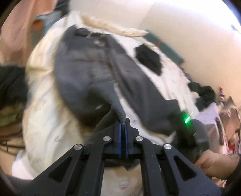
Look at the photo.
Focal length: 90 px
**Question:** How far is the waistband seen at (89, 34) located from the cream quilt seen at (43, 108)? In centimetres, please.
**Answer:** 64.6 cm

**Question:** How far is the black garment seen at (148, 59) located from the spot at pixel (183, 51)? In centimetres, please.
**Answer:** 82.4 cm

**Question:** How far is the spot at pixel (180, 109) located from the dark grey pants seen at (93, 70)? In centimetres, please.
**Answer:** 55.5 cm

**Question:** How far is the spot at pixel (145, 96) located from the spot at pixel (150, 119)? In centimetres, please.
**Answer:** 11.9 cm

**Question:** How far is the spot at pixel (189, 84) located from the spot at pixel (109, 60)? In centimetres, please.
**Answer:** 83.6 cm

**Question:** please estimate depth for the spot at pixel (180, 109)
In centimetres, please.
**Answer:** 50.5 cm

